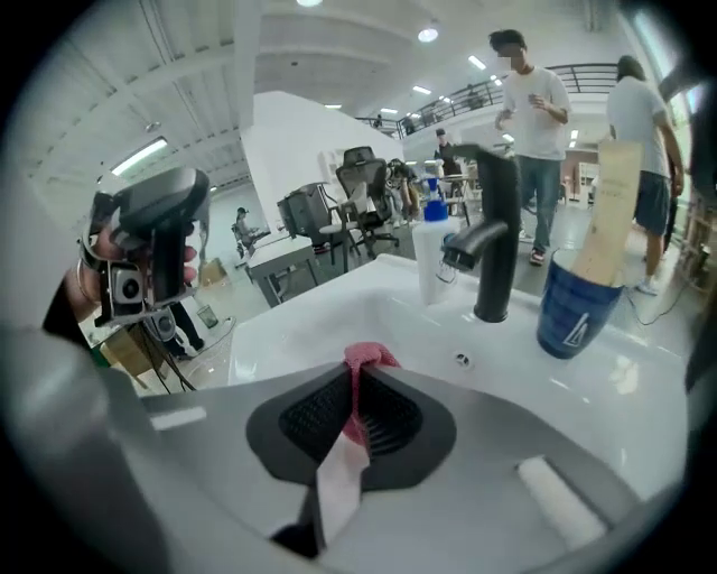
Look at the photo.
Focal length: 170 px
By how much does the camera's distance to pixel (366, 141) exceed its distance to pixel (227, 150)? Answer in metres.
That's about 1.43 metres.
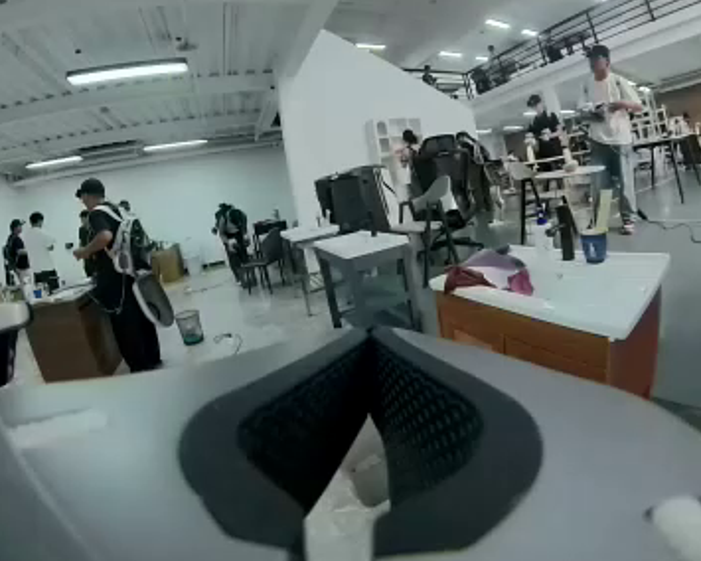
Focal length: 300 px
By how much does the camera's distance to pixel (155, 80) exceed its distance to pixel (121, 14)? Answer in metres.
That's about 1.24 metres.
